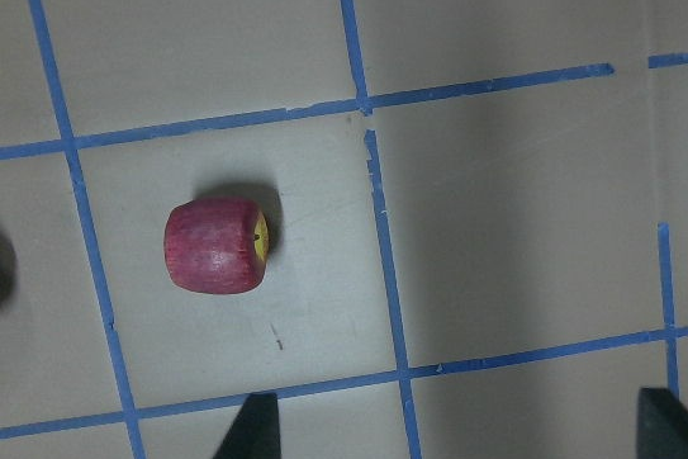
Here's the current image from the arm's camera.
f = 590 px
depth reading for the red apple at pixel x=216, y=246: 423 mm.
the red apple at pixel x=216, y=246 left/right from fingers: 153 mm left.
